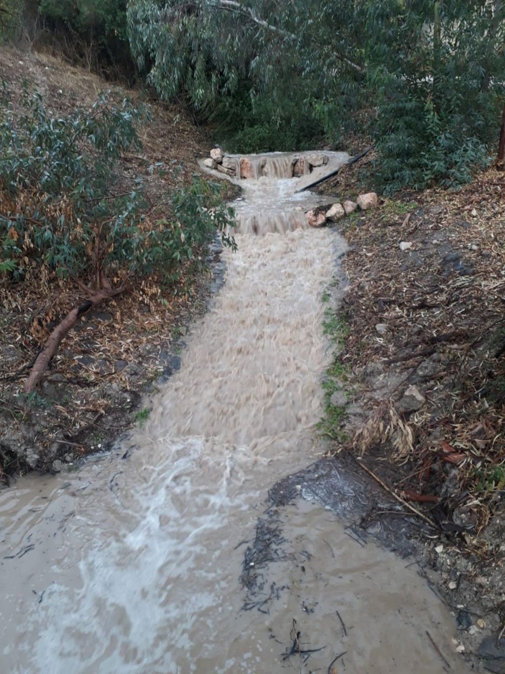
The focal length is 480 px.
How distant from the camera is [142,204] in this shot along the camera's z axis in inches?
232

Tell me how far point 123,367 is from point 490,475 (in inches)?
146

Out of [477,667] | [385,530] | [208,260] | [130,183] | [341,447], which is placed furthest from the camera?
[130,183]

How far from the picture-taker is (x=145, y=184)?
884 centimetres

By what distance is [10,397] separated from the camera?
4.64m

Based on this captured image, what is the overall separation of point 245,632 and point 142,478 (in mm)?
1685

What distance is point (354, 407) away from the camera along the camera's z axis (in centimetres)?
469

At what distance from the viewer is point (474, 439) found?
12.0 ft

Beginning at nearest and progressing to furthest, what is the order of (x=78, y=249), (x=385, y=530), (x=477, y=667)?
(x=477, y=667)
(x=385, y=530)
(x=78, y=249)

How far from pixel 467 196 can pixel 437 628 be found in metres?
6.19

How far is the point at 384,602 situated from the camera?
314cm

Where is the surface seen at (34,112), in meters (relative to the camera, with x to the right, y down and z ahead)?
(-2.58, -2.66, 5.66)

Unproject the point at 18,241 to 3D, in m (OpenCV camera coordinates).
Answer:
(-2.65, -1.08, 5.43)

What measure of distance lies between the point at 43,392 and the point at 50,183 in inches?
94.6

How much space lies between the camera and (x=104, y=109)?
5676 mm

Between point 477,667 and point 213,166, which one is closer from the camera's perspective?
point 477,667

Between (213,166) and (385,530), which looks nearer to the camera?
(385,530)

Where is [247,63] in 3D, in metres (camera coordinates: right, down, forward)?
(-0.11, -6.21, 10.87)

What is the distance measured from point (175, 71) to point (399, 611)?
926cm

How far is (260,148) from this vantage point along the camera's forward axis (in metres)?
12.4

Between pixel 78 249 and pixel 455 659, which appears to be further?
pixel 78 249

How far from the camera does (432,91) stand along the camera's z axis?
757cm

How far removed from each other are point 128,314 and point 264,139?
8292mm
